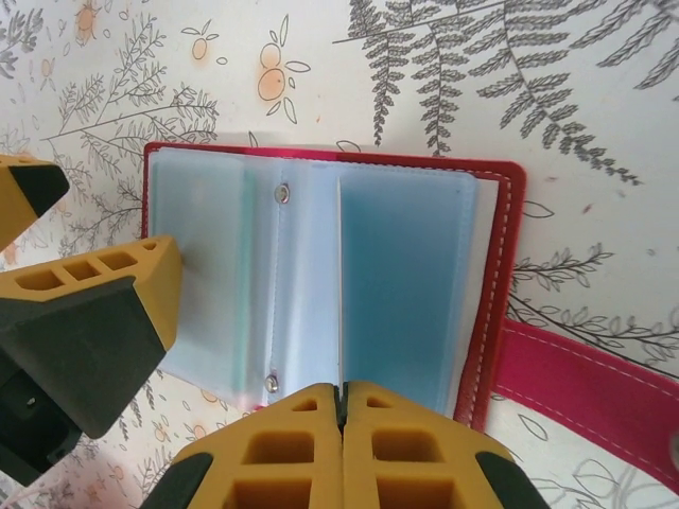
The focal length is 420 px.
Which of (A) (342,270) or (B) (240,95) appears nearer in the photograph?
(A) (342,270)

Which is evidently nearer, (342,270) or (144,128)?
(342,270)

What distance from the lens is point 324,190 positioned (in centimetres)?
13.8

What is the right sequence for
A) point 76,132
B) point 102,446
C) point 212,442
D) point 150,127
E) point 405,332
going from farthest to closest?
point 102,446, point 76,132, point 150,127, point 405,332, point 212,442

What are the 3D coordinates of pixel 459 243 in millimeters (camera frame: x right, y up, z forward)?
(33, 3, 115)

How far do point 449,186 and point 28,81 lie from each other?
0.894 ft

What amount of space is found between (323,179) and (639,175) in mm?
86

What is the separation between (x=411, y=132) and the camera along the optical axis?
124 millimetres

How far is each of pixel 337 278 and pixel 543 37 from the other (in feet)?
0.29

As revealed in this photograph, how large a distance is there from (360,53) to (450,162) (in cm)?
4.6

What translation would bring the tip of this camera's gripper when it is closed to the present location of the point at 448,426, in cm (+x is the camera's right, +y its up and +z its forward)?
(1.8, 0.4, -2.2)

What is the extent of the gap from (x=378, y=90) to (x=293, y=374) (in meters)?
0.10

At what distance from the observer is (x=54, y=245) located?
0.26 metres

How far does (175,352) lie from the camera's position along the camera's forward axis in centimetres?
18.4

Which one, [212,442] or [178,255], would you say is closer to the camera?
[212,442]

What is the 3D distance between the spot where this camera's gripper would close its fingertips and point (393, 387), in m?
0.04

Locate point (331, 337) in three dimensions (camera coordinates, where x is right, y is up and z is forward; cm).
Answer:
(-0.3, -2.9, 14.3)

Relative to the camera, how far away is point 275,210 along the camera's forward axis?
0.490 ft

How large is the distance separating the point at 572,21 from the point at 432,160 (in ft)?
0.15

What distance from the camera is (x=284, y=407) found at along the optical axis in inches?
3.10

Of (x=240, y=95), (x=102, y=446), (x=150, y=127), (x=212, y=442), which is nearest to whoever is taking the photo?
(x=212, y=442)

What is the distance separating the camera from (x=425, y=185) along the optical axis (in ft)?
0.39

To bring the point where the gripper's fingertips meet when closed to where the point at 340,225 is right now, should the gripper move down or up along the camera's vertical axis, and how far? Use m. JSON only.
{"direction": "up", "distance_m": 0.043}

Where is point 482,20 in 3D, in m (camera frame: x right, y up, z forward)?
(0.038, 0.062, 0.110)

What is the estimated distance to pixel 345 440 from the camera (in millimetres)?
67

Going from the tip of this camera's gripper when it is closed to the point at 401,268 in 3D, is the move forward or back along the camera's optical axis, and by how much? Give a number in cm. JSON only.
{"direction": "forward", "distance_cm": 3.1}

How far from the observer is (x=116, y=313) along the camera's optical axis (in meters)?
0.13
